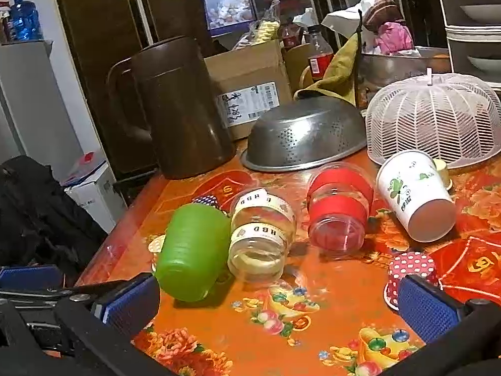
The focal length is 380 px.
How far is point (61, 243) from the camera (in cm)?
100.7
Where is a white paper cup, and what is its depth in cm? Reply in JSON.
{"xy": [411, 186], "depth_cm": 32.8}
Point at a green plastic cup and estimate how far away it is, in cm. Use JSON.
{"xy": [193, 257], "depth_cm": 32.4}
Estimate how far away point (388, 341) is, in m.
0.248
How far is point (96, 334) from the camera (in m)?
0.070
